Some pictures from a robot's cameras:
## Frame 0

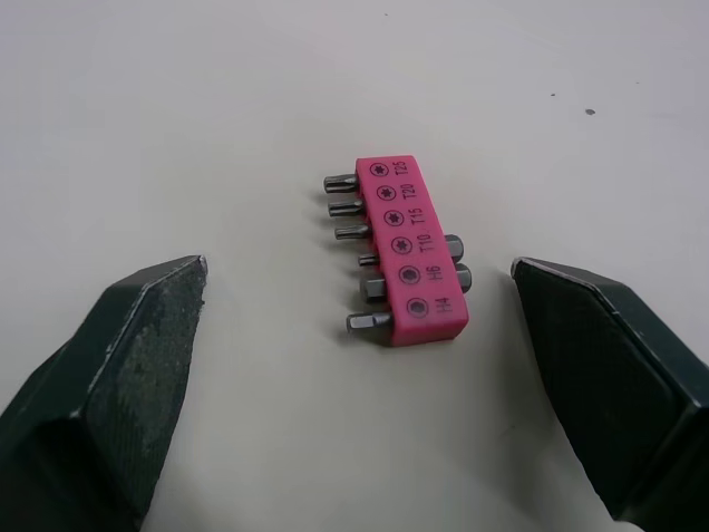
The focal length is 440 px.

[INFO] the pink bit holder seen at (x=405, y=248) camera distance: 9.3 cm
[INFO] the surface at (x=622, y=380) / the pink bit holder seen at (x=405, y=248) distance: 4.6 cm
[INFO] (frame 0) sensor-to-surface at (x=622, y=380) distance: 6.4 cm
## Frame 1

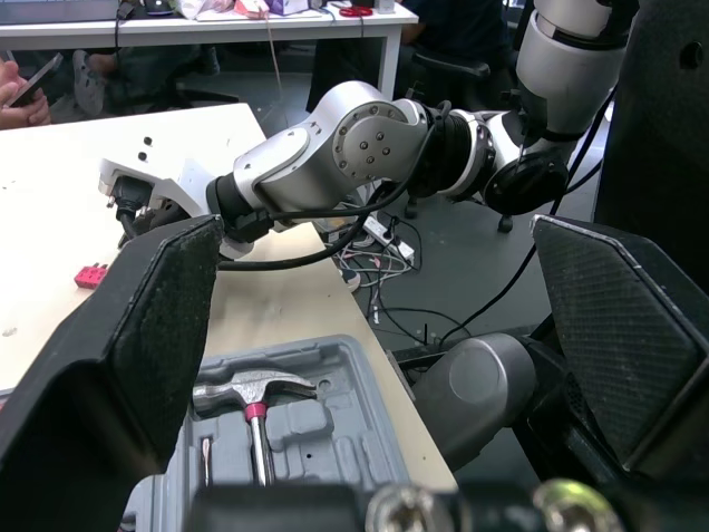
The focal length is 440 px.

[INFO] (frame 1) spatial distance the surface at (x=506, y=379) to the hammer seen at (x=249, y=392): 27.3 cm
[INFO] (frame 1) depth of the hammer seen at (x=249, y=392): 27.6 cm
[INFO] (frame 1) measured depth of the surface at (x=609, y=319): 7.3 cm
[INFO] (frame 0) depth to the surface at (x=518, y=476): 8.2 cm
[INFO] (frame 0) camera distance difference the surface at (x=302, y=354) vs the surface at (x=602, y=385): 2.6 cm
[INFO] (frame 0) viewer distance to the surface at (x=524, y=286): 9.6 cm
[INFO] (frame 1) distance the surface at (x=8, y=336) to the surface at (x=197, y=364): 32.4 cm
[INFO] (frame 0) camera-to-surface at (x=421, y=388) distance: 9.1 cm
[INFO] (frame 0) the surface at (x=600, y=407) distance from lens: 6.9 cm
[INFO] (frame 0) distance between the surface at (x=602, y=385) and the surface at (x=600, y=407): 0.4 cm
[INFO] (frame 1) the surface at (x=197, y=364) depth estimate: 8.3 cm
